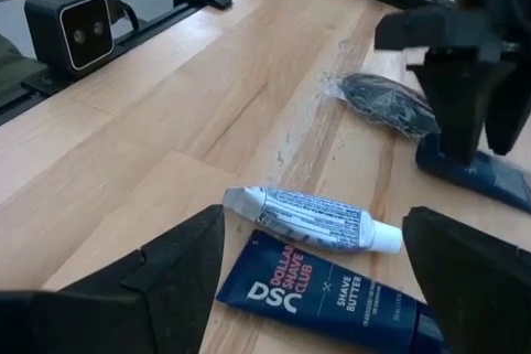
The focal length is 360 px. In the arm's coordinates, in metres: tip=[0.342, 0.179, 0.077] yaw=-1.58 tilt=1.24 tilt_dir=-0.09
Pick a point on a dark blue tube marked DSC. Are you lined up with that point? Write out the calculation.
Dark blue tube marked DSC: at (304, 288)
Where the gripper would land if it went straight down: (267, 324)
Error right in the image: about 0.014 m
Error up in the image: about 0.013 m
Image right, in the arm's axes = (cos(yaw), sin(yaw)) = (cos(-1.58), sin(-1.58)) = (-0.009, -1.000)
Image up, in the arm's axes = (-sin(yaw), cos(yaw)) = (1.000, -0.009)
Move = error right * image right + error up * image up = 0.014 * (-0.009, -1.000) + 0.013 * (1.000, -0.009) = (0.013, -0.014) m
New position = tip + move = (0.342, 0.179) + (0.013, -0.014) = (0.355, 0.165) m
Distance to move = sqrt(0.013^2 + (-0.014)^2) = 0.019 m
Lined up (within 0.02 m)? 0.019 < 0.02, so yes
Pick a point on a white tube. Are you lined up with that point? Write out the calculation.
White tube: at (310, 220)
Where the gripper would land if it went straight down: (267, 324)
Error right in the image: about 0.017 m
Error up in the image: about 0.046 m
Image right, in the arm's axes = (cos(yaw), sin(yaw)) = (cos(-1.58), sin(-1.58)) = (-0.009, -1.000)
Image up, in the arm's axes = (-sin(yaw), cos(yaw)) = (1.000, -0.009)
Move = error right * image right + error up * image up = 0.017 * (-0.009, -1.000) + 0.046 * (1.000, -0.009) = (0.046, -0.017) m
New position = tip + move = (0.342, 0.179) + (0.046, -0.017) = (0.388, 0.162) m
Distance to move = sqrt(0.046^2 + (-0.017)^2) = 0.049 m
Lined up (within 0.02 m)? 0.049 >= 0.02, so no
